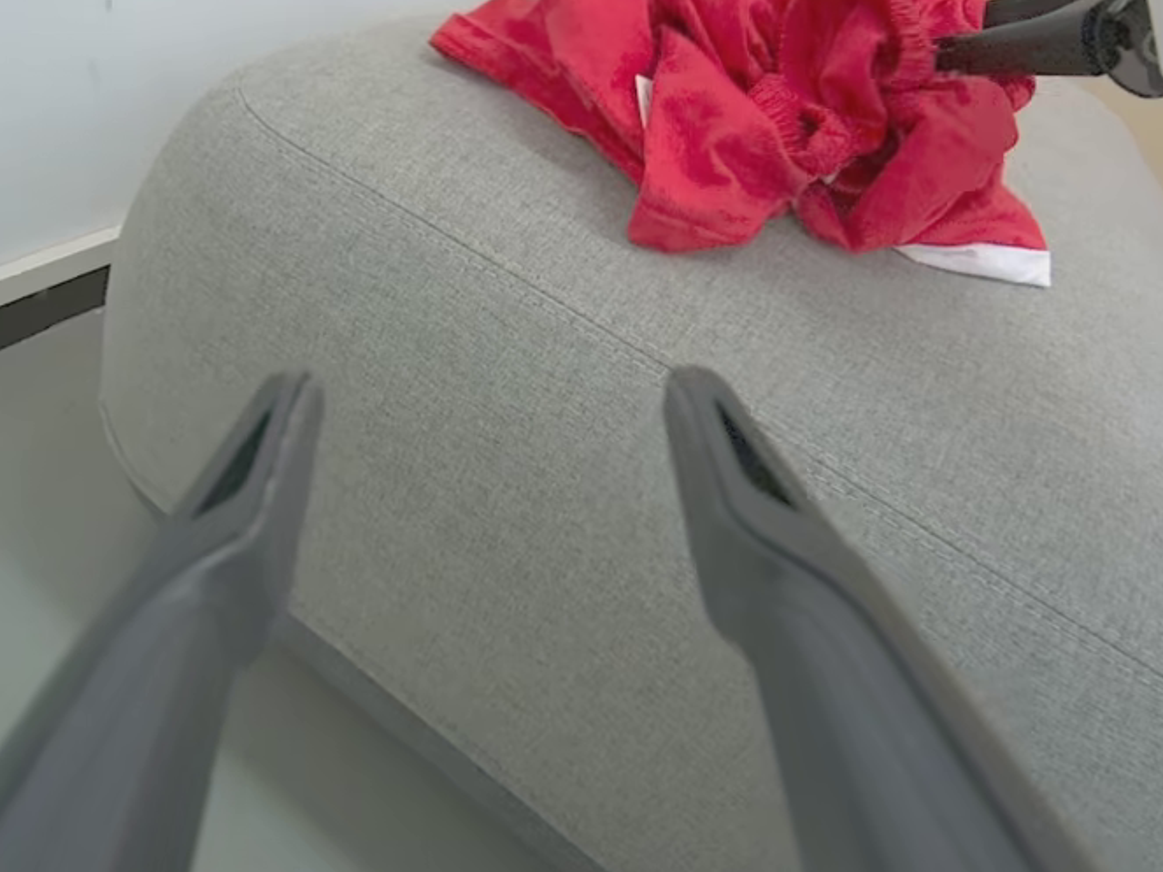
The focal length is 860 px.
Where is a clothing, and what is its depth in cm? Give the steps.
Position in the image: (739, 67)
Edge pixels: (436, 47), (1025, 102)
Size in the image = sqrt((1025 - 436)^2 + (102 - 47)^2) = 592 px
True size ≈ 25.5 cm
Depth = focal length * true size / size in the image = 860 * 25.5 / 592 = 37.0 cm
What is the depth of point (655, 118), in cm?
34.2
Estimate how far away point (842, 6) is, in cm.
34.5
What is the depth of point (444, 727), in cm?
39.4
